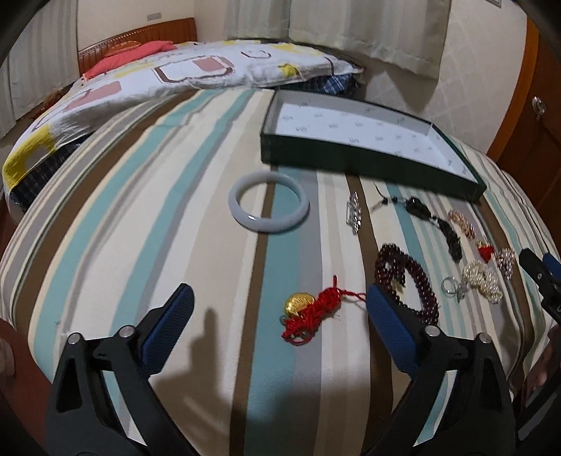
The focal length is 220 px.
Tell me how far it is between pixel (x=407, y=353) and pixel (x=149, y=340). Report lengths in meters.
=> 0.098 meters.
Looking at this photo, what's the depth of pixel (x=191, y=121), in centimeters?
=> 28.6 centimeters.
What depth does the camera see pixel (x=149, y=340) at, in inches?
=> 2.4 inches.
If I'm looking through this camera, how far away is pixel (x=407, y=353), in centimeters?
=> 6.1 centimeters.
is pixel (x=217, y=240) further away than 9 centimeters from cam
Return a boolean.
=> True
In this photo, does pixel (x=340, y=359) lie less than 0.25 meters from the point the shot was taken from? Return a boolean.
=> True
